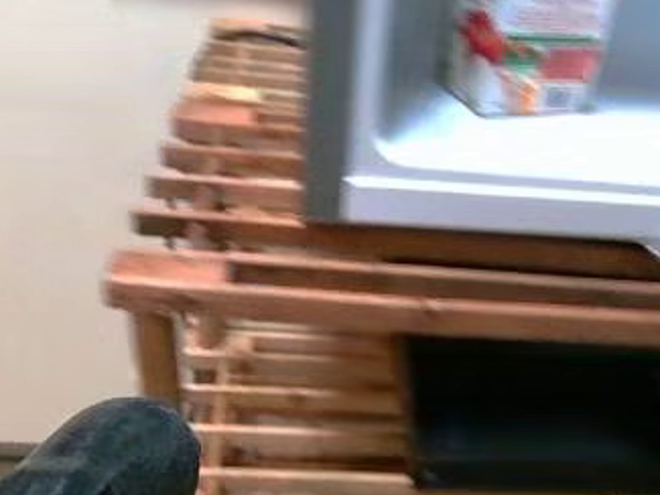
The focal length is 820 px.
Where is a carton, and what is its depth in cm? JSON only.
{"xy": [531, 9], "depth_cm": 44.7}
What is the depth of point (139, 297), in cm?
37.4
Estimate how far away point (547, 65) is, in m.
0.47
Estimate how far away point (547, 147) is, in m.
0.46
